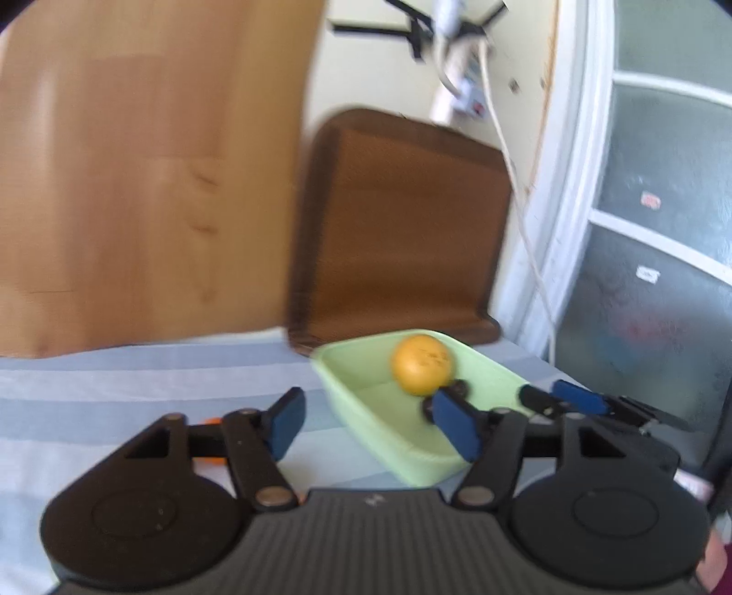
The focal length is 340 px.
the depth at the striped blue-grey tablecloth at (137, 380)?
Approximately 288 millimetres
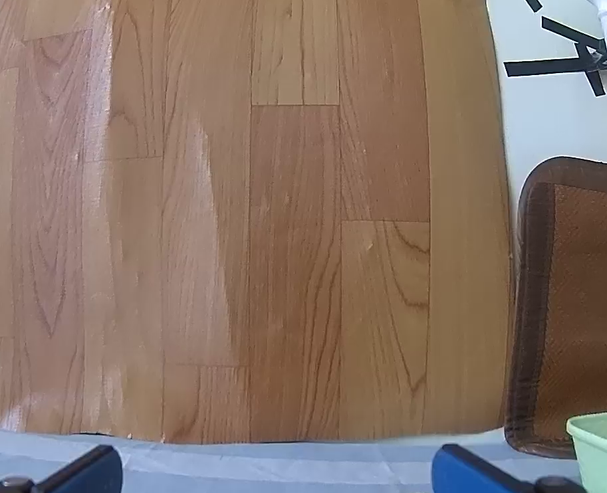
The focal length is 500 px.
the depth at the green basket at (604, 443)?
Approximately 270 millimetres
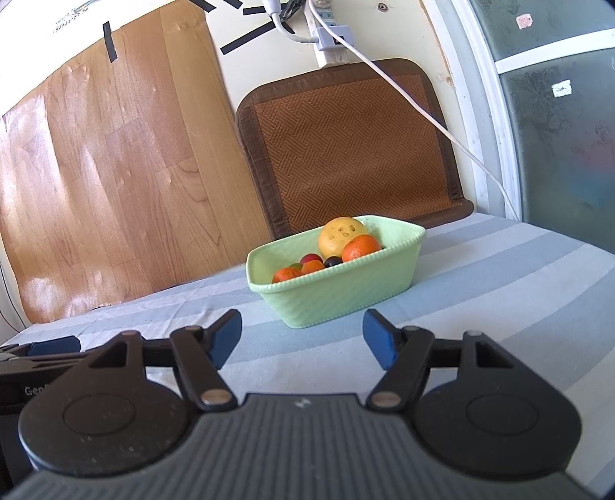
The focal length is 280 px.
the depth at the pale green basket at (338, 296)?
Approximately 240 millimetres
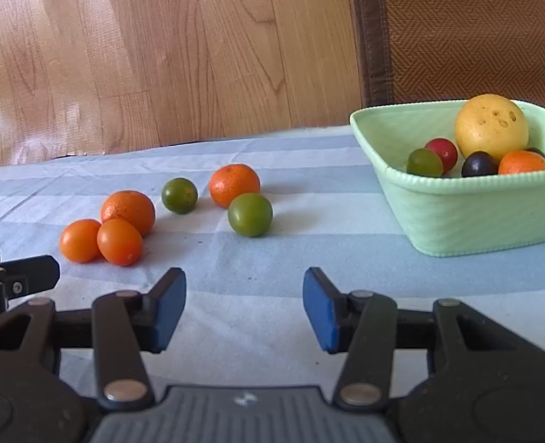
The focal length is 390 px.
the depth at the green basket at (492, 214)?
Approximately 184 millimetres
